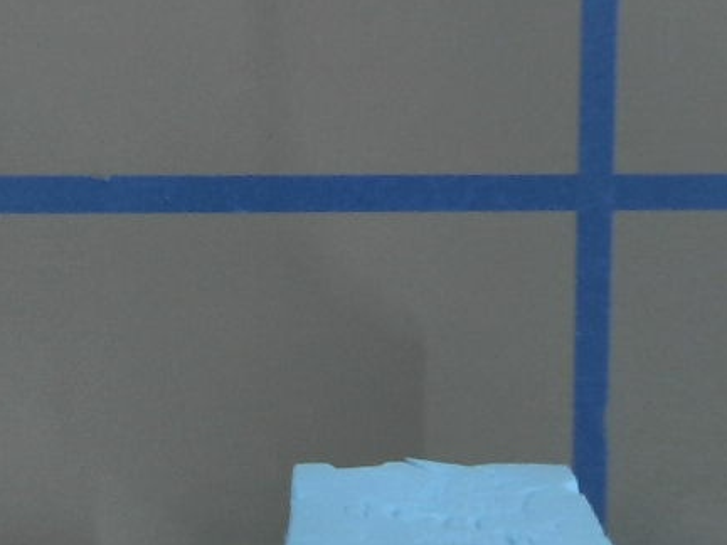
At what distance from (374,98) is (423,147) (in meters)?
0.02

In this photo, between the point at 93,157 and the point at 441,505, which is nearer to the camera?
the point at 441,505

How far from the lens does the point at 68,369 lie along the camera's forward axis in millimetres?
216

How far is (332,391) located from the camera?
21.8cm

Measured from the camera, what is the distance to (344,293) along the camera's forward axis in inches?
8.47

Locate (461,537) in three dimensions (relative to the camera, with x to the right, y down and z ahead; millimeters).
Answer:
(18, 49, 147)

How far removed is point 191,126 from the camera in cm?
20.9

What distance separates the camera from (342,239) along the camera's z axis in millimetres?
213

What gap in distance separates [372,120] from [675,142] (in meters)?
0.08

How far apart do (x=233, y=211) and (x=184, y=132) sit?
0.081 feet

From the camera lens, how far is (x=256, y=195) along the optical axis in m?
0.21

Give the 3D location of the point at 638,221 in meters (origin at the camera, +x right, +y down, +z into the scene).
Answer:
(0.077, -0.014, 0.215)

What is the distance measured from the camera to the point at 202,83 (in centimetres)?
20.7

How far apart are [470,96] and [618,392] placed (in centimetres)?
9.3

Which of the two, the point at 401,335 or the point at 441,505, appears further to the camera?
the point at 401,335

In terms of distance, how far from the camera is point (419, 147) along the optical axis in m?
0.21

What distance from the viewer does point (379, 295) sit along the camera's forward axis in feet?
0.71

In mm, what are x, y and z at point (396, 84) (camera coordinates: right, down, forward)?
(9, -51, 209)

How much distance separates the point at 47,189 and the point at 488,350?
0.13 m

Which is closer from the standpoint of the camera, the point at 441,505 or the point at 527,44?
the point at 441,505
